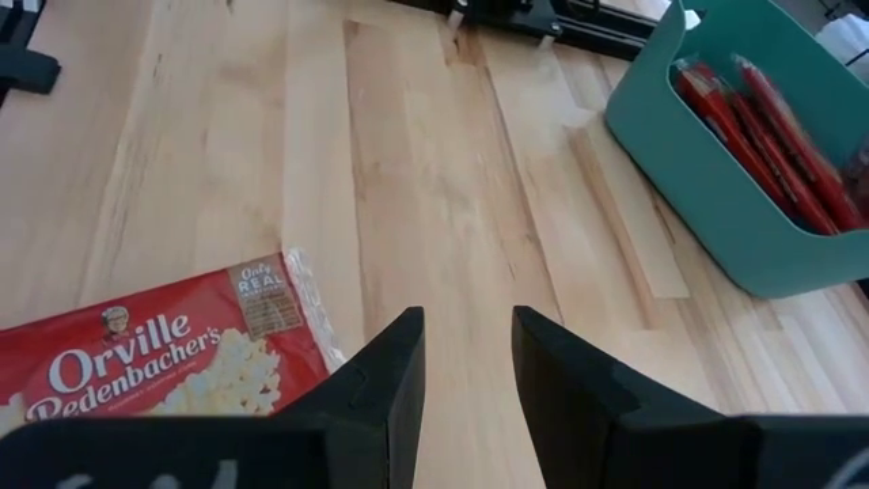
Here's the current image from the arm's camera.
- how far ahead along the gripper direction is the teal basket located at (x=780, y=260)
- About 219 millimeters
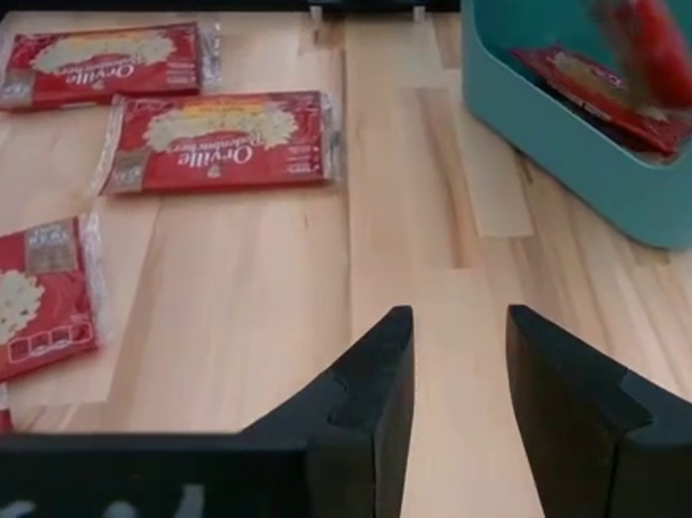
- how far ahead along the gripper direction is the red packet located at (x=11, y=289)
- About 180 millimeters
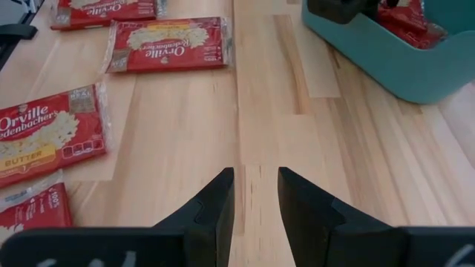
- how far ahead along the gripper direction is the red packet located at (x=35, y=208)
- About 90 millimeters
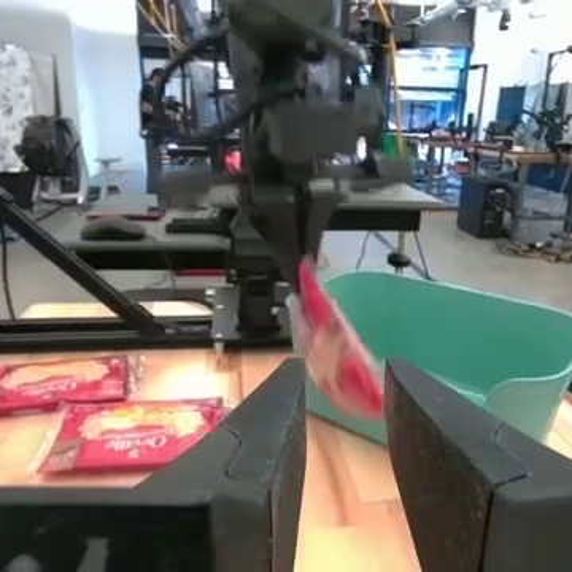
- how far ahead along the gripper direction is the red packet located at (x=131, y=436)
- About 303 millimeters
